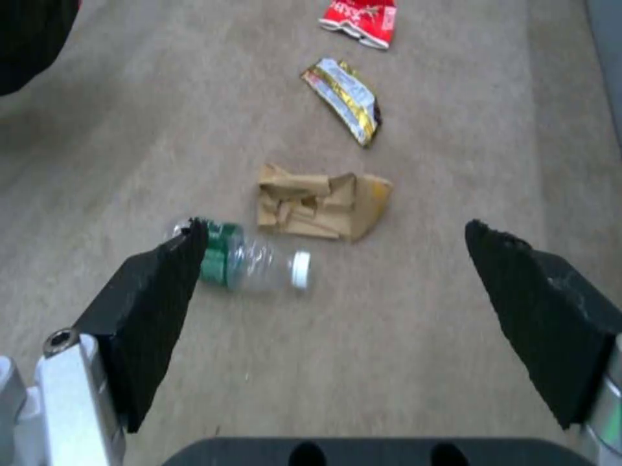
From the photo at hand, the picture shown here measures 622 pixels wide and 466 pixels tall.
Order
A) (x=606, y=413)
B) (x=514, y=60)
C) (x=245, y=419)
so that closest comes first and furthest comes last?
1. (x=606, y=413)
2. (x=245, y=419)
3. (x=514, y=60)

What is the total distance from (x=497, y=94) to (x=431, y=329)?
15.43 inches

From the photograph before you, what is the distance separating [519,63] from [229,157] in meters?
0.565

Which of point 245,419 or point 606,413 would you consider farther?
point 245,419

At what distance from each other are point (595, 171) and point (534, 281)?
0.526 m

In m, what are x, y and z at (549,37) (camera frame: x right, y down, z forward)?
(0.490, -0.304, 0.643)

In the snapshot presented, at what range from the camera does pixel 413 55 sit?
0.635m

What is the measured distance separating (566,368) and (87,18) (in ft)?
3.368

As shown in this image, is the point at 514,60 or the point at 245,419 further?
the point at 514,60

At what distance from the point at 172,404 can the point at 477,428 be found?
1.041 feet

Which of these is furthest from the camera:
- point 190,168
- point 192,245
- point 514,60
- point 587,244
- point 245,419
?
point 514,60

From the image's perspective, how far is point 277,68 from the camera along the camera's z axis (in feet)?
2.077

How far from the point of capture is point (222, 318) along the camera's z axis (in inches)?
15.02

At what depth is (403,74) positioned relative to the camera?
1.988 ft

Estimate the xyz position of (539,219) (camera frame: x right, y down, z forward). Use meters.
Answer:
(0.314, -0.015, 0.429)

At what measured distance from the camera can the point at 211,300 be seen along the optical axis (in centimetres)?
39.3

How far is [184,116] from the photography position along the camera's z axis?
57.3 cm

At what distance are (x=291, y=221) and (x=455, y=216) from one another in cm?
22.7

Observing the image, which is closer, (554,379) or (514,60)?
(554,379)

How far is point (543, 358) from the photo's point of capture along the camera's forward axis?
88mm

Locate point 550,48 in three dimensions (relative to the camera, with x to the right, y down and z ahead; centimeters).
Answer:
(47.7, -27.8, 62.3)

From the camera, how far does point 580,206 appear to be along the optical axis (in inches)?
17.17

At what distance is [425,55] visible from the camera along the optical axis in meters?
0.633
